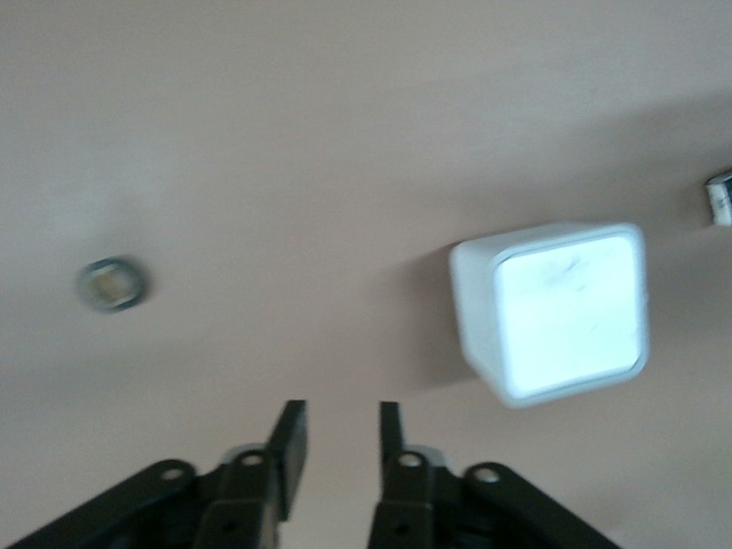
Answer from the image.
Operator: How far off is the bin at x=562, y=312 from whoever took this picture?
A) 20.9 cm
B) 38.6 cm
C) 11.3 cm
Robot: B
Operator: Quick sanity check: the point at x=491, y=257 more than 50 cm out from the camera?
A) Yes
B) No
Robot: B
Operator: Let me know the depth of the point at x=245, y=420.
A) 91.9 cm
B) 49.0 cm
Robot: B
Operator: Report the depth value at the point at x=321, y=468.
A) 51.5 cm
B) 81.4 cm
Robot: A
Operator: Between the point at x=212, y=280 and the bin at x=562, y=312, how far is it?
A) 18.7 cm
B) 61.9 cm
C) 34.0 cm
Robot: C
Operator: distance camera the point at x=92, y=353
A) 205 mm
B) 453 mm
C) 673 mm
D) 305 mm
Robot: B
